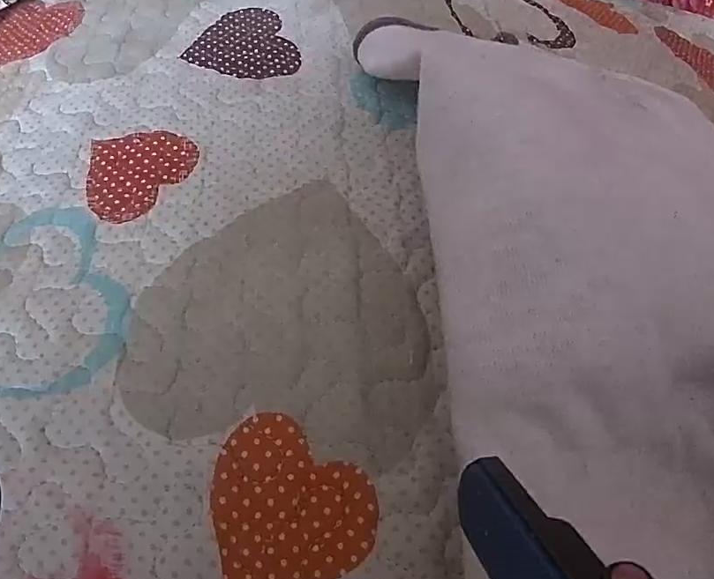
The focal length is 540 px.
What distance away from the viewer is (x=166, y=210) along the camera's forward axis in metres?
0.225

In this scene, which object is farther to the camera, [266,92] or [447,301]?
[266,92]

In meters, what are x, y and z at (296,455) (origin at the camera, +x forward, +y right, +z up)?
(0.167, -0.018, -0.053)

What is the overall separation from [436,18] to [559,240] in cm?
24.3

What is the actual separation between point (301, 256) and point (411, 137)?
96mm

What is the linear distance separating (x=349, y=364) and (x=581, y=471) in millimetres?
89

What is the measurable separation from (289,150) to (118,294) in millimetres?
107

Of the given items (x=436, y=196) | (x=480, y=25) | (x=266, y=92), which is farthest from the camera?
(x=480, y=25)

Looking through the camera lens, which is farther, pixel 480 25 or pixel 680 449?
pixel 480 25

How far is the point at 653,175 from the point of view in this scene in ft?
0.654

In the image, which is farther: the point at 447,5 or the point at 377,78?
the point at 447,5

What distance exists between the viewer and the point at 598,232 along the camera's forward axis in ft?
0.552

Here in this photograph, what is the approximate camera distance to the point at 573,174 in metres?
0.178

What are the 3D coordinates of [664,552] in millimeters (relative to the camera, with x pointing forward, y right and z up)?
(128, 95, -73)

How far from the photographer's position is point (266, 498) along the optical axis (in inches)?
6.22

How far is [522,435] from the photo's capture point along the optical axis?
0.142 meters

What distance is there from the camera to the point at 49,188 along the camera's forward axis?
22.3 centimetres

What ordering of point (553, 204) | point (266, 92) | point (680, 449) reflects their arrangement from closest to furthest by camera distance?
point (680, 449)
point (553, 204)
point (266, 92)

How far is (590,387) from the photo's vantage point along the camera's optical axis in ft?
0.478

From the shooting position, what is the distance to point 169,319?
0.193m

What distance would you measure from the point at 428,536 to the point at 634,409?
0.074 m

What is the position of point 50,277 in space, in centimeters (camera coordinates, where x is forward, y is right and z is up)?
(19.6, -12.4, 0.6)

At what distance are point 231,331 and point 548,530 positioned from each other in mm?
137
